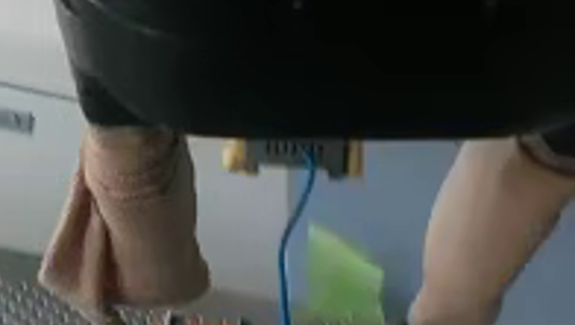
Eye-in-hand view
* **point (57, 171) depth (from camera) (cm):** 119.6
* **point (423, 168) depth from viewpoint (cm):** 122.8
* **measured depth of point (63, 142) (cm):** 118.7
* **camera depth of point (22, 267) (cm):** 71.7
